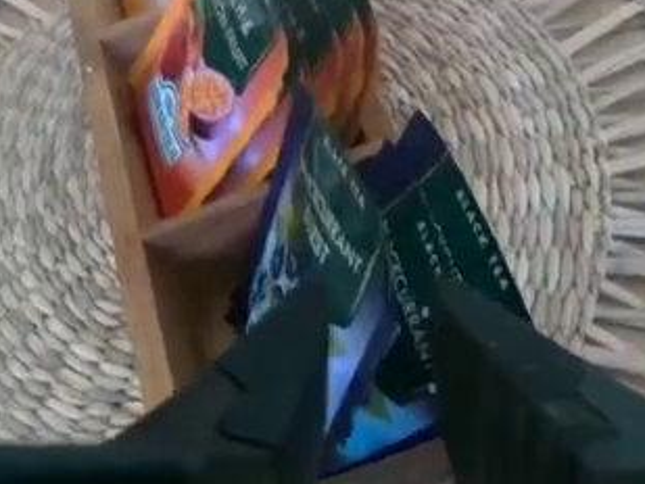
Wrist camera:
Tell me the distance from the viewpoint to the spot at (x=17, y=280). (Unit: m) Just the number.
0.246
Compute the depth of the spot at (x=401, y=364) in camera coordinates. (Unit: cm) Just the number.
14.2
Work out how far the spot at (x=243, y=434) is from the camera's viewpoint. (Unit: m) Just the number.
0.062
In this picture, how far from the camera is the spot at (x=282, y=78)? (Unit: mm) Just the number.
171
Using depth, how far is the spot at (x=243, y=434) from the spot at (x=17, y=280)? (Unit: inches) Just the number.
8.3
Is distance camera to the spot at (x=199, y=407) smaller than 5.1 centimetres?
nope
